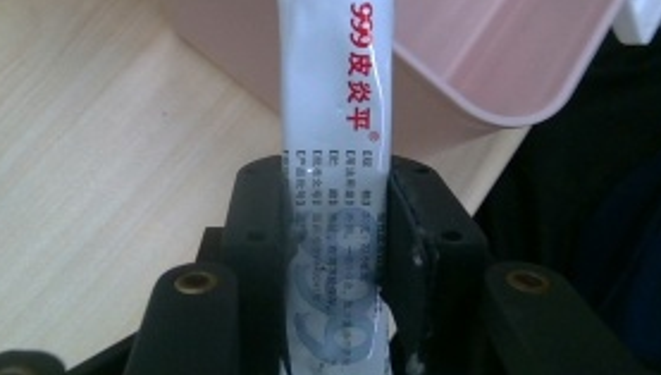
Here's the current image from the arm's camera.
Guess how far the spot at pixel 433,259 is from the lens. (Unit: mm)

77

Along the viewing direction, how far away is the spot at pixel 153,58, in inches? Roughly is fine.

10

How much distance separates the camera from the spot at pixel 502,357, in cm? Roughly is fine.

7

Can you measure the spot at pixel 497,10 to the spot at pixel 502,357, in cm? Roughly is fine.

29

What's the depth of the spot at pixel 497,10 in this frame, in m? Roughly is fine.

0.32

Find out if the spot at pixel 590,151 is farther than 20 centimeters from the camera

yes

